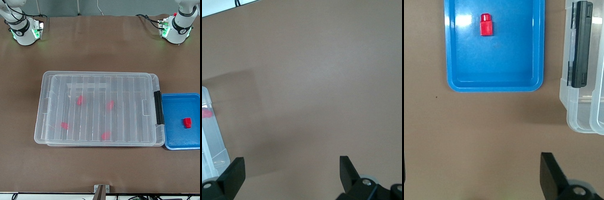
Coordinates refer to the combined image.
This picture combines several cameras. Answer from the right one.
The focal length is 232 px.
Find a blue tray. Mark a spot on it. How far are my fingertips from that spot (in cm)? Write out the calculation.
Where the fingertips would meet: pixel (472, 166), depth: about 16.4 cm
Blue tray: pixel (452, 52), depth: about 63.8 cm
Ahead = object depth - fingertip depth = 63.8 - 16.4 = 47.4 cm
Right of the fingertips: about -8.4 cm
Down from the fingertips: about -13.4 cm
Total distance = sqrt(ahead^2 + right^2 + down^2) = sqrt(47.4^2 + (-8.4)^2 + (-13.4)^2) = 50.0 cm
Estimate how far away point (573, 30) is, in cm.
47.8
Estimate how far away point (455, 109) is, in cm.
68.3
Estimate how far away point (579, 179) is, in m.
0.711
